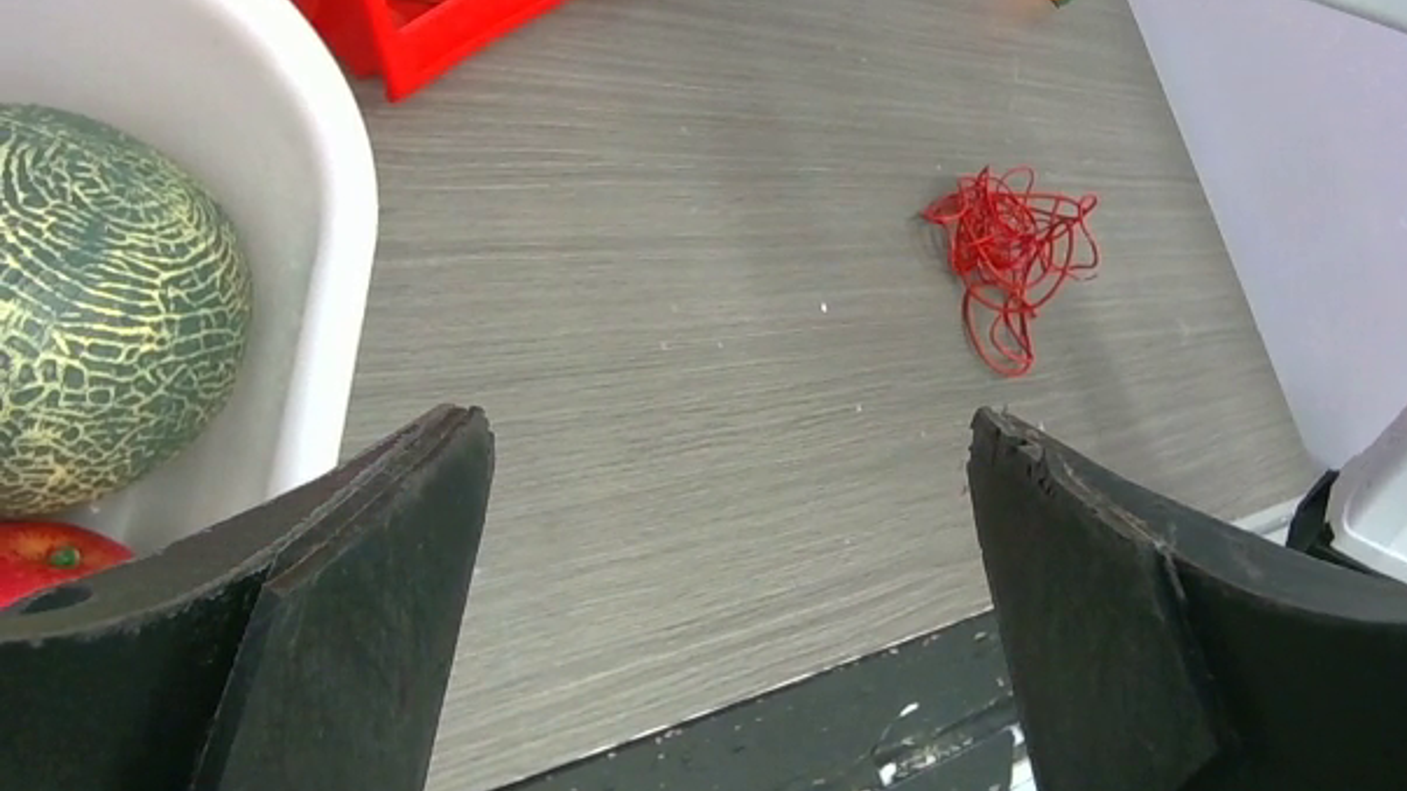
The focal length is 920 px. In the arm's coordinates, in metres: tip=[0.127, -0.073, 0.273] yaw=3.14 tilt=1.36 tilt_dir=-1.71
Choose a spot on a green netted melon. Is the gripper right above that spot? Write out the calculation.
Green netted melon: pixel (122, 260)
Spot straight below the gripper: (368, 618)
Gap right in the image ≈ -0.099 m
Gap up in the image ≈ 0.071 m
Image right, in the arm's axes = (cos(yaw), sin(yaw)) = (cos(3.14), sin(3.14)) = (-1.000, 0.002)
Image up, in the arm's axes = (-sin(yaw), cos(yaw)) = (-0.002, -1.000)
Move = gap right × image right + gap up × image up = -0.099 × (-1.000, 0.002) + 0.071 × (-0.002, -1.000) = (0.099, -0.071) m
Goal = tip + move = (0.127, -0.073) + (0.099, -0.071) = (0.226, -0.144) m
Distance to move = √(0.099² + (-0.071)²) = 0.122 m
Lined up (within 0.02 m)? 0.122 ≥ 0.02, so no
